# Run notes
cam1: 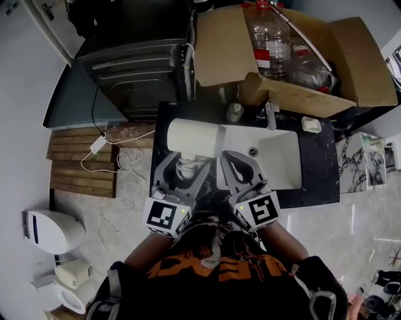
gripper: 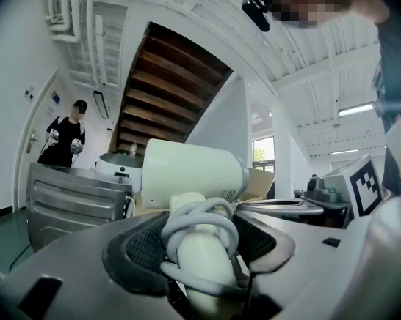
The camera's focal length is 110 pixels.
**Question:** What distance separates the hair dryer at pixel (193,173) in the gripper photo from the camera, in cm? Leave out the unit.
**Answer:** 9.9

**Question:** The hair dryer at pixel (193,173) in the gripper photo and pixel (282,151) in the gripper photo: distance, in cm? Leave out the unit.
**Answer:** 188.2

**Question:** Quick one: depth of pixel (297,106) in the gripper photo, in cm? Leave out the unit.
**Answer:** 177.4

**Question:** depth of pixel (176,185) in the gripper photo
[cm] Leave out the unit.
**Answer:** 9.3

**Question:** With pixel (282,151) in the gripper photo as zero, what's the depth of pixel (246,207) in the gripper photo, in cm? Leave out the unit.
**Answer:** -135.4

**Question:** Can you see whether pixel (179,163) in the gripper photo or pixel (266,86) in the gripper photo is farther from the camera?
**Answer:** pixel (266,86) in the gripper photo

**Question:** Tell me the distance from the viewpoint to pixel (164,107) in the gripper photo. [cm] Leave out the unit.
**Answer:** 155.8

